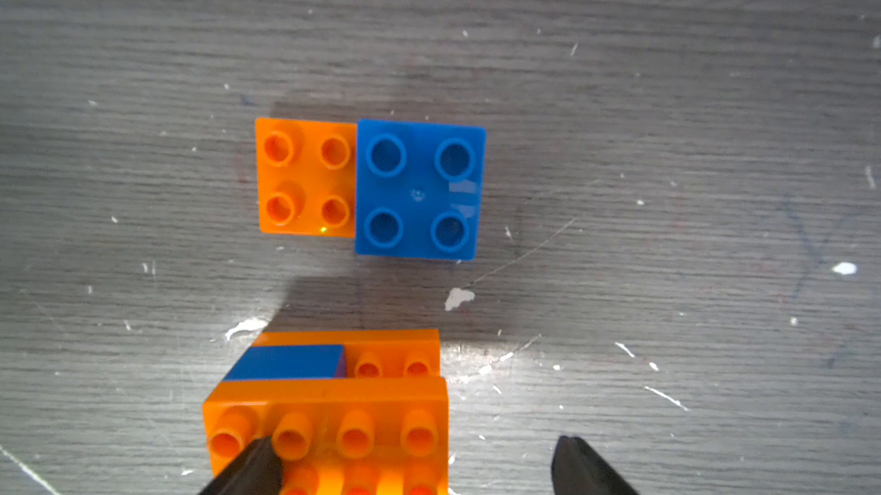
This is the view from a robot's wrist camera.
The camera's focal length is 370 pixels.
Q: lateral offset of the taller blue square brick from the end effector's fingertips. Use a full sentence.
Lining my fingers up with the taller blue square brick takes a sideways move of 0.2 cm to the left.
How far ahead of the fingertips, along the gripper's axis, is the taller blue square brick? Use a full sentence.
The along-axis distance from the fingertips to the taller blue square brick works out to 2.2 cm.
